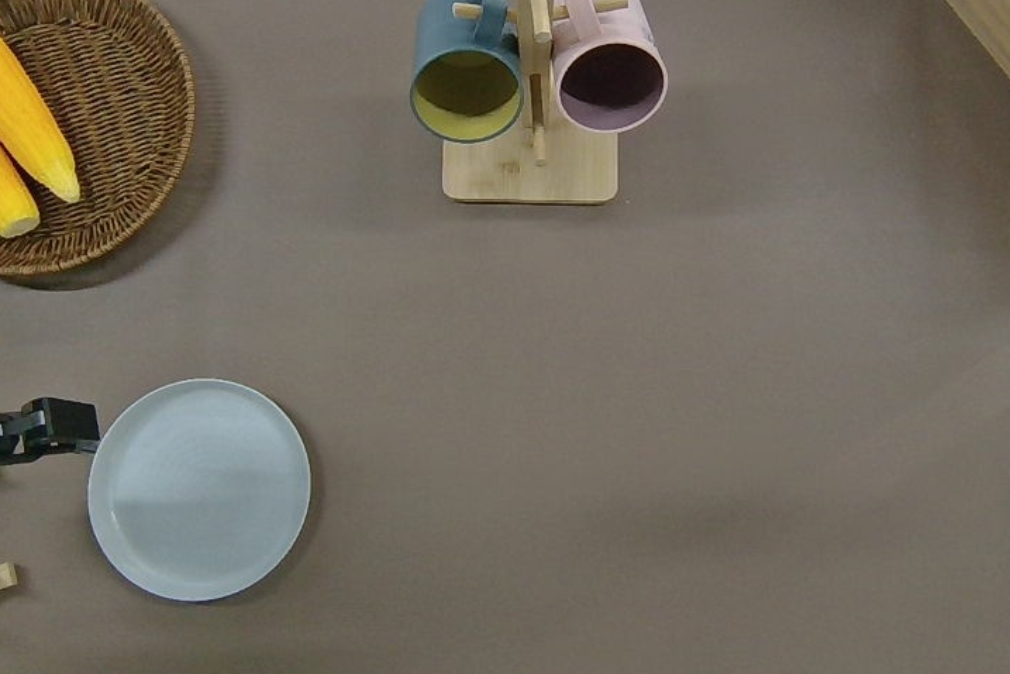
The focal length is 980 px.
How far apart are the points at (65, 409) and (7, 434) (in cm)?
3.7
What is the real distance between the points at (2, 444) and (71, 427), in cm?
4.2
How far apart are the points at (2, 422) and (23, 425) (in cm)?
1.5
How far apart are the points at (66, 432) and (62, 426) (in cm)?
0.5
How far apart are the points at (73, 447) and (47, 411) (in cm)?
6.0
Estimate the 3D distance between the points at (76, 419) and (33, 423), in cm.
4.8
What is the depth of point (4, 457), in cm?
66.2
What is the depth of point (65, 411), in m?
0.669
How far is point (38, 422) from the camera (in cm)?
64.7
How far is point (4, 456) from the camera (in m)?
0.662
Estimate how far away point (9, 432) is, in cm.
64.9
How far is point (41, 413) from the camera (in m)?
0.648
